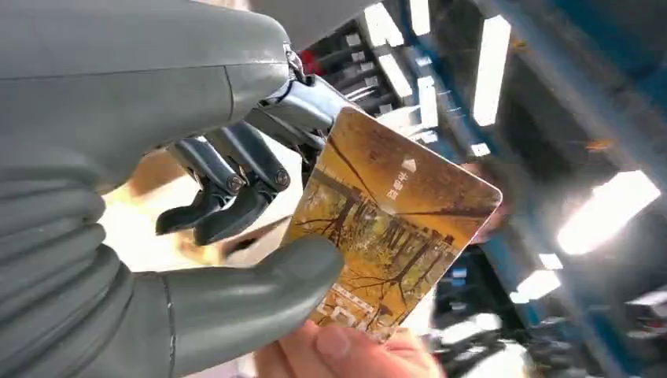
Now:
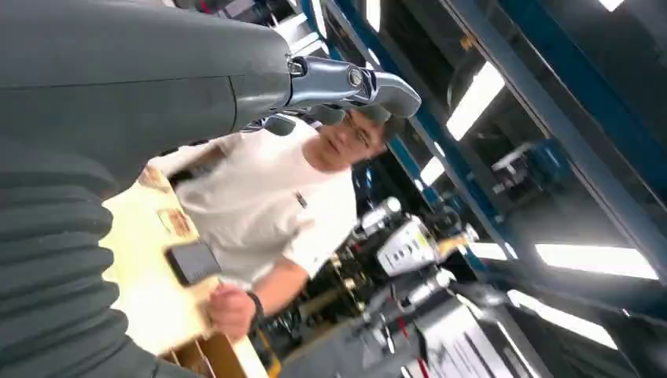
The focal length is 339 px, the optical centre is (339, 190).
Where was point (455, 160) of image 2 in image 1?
[570, 280]
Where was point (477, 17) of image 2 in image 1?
[612, 121]
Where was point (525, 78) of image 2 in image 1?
out of view
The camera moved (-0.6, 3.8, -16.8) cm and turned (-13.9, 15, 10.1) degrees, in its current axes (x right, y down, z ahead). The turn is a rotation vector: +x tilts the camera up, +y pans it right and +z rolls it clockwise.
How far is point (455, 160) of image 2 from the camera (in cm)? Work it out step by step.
In image 1: (570, 280)
Lens distortion: small
Without the rotation = (570, 280) rotated by (13.9, -15, -10.1) degrees = (458, 161)
Parallax in x = 458 - 455 = 3 px, too small to triangulate
Depth ≈ 391.9 cm
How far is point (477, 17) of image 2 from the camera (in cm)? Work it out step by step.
In image 1: (612, 121)
Lens distortion: small
Without the rotation = (612, 121) rotated by (13.9, -15, -10.1) degrees = (485, 9)
Parallax in x = 485 - 477 = 8 px, too small to triangulate
Depth ≈ 233.1 cm
